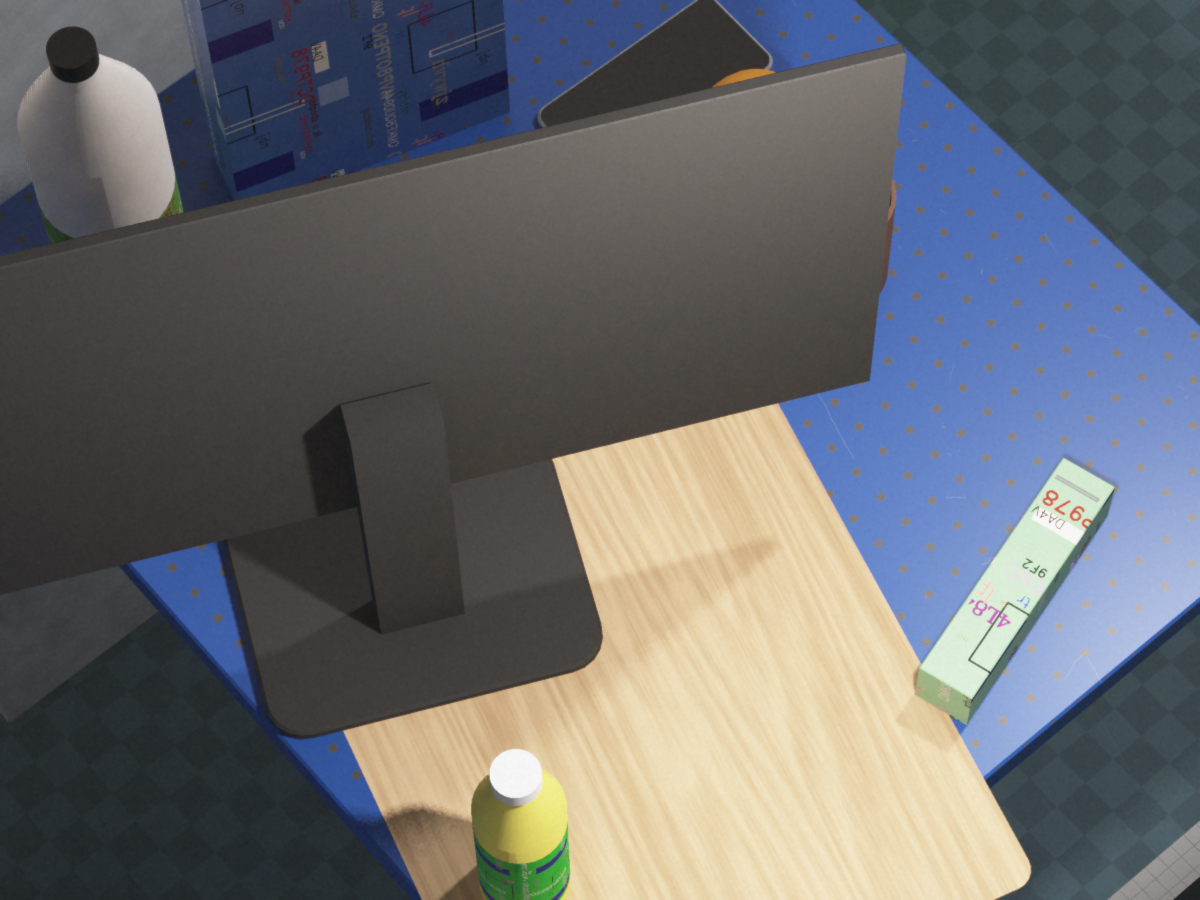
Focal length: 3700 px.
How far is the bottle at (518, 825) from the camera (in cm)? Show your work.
Physical size ≈ 5.6 cm
Opposite edges: (473, 828), (567, 822)
Size in pixels = √((567 − 473)² + (828 − 822)²) = 94 px
Depth = focal length × physical size / size in pixels = 3700 × 5.6 / 94 = 220.4 cm
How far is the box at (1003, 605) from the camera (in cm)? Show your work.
Physical size ≈ 18.1 cm
Opposite edges: (936, 706), (1092, 475)
Size in pixels = √((1092 − 936)² + (706 − 475)²) = 279 px
Depth = focal length × physical size / size in pixels = 3700 × 18.1 / 279 = 240.0 cm
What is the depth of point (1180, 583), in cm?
237.9
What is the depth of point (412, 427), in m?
2.12
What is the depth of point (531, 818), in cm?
215.3
